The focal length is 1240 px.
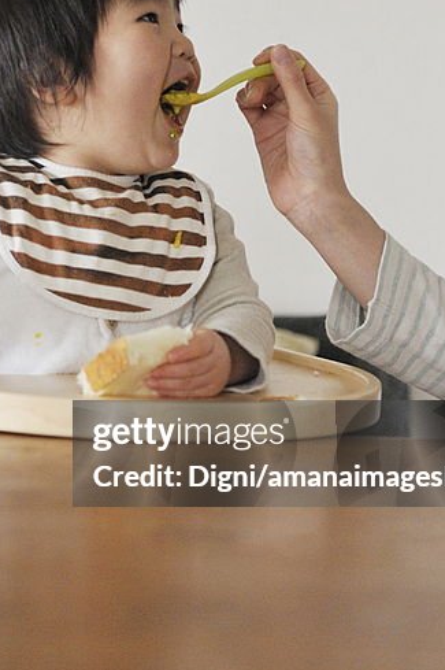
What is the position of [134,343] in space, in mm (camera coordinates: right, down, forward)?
(-56, 5, 804)

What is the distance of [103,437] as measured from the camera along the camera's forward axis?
0.31 metres

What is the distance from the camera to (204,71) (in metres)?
2.08

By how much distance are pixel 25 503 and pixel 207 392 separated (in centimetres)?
68

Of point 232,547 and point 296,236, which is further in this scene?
point 296,236

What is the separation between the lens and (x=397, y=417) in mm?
1706

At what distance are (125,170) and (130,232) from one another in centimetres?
11

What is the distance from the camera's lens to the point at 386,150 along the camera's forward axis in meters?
2.13

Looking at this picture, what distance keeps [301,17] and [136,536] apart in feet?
6.52

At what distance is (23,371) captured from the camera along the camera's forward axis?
1038 mm

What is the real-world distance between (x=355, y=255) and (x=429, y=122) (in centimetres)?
136

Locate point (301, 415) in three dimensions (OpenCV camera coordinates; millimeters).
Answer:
(38, 38, 604)

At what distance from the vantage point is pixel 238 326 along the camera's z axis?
1.03m

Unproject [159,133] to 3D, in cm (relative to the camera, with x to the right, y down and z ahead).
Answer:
(-6, -20, 124)

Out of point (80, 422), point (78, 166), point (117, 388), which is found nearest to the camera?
point (80, 422)

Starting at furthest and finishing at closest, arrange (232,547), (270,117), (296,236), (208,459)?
(296,236)
(270,117)
(208,459)
(232,547)

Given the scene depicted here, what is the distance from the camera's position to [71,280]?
1.06 m

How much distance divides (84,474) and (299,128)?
2.25ft

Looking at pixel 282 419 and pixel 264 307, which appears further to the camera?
pixel 264 307

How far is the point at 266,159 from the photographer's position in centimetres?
99

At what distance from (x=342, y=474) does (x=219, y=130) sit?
1835mm

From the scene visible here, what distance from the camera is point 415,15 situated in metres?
2.12

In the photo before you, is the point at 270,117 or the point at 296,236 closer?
the point at 270,117
